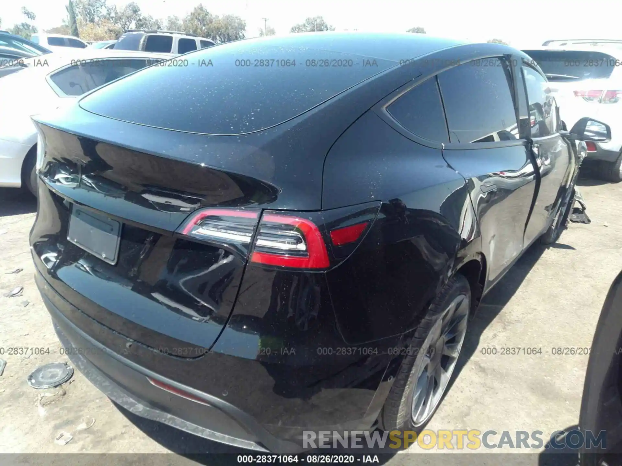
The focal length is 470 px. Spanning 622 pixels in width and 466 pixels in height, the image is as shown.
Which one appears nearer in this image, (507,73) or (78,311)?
(78,311)

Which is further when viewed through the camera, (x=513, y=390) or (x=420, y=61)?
(x=513, y=390)

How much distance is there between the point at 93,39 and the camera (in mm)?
51938

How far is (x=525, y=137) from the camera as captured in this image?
9.29ft

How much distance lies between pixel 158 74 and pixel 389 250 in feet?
4.78

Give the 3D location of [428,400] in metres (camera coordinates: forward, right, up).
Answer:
(2.20, 0.55, -0.78)

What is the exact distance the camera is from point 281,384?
1479 mm

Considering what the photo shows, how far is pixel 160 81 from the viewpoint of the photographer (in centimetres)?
214

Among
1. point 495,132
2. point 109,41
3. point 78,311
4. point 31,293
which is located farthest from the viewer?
point 109,41

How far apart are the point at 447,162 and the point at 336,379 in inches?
41.1

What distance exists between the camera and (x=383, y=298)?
1611 mm

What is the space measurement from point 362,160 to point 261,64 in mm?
845

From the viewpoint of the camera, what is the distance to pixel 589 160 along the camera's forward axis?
6715 millimetres

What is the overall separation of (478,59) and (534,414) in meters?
1.87

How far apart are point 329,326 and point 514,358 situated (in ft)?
5.96

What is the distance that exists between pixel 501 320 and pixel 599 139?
158 centimetres

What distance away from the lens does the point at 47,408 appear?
227cm

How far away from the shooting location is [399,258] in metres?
1.66

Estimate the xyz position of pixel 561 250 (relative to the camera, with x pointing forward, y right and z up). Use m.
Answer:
(4.36, 2.32, -0.17)

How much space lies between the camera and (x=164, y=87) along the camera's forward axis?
2039 millimetres

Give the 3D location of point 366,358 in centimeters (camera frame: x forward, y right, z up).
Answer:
(159, 19, -43)

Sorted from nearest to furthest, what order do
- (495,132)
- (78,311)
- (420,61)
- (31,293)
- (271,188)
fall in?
1. (271,188)
2. (78,311)
3. (420,61)
4. (495,132)
5. (31,293)

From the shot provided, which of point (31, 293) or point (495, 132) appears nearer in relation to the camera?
point (495, 132)
